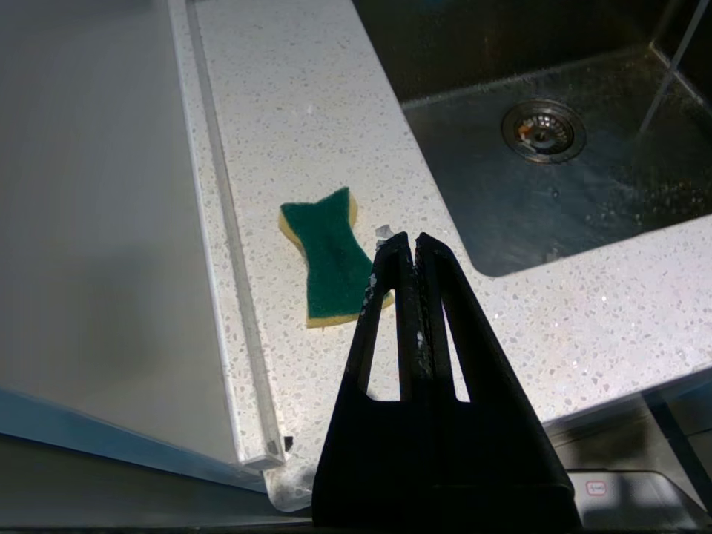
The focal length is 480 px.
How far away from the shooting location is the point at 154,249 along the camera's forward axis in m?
0.256

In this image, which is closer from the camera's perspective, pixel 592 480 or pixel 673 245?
pixel 673 245

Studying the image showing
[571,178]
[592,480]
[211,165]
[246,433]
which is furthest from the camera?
[592,480]

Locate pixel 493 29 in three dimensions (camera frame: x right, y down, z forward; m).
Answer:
(0.195, -0.336, 0.678)

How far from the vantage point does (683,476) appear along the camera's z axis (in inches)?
40.30

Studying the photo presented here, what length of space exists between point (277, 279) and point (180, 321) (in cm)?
12.1

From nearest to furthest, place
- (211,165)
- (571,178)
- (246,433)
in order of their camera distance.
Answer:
(246,433) → (211,165) → (571,178)

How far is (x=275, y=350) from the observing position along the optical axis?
34.7 cm

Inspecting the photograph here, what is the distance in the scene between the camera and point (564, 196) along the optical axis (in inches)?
25.43

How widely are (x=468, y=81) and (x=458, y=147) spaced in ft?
0.395

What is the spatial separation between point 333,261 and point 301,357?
0.254ft

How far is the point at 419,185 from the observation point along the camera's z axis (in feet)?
1.358

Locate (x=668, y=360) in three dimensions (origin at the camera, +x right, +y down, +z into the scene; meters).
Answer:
(0.208, 0.062, 0.311)

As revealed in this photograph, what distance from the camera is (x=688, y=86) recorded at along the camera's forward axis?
0.728 metres

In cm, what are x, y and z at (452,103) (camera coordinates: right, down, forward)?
(14.8, -24.9, 73.4)

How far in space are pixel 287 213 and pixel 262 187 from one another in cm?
4.0

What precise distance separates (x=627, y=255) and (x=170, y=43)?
414 mm

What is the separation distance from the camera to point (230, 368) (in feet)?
1.023

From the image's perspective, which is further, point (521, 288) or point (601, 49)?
point (601, 49)

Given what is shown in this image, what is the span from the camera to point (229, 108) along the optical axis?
465mm

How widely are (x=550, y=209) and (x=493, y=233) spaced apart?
8.9cm

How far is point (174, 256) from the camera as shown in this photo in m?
0.283

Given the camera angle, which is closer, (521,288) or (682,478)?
(521,288)
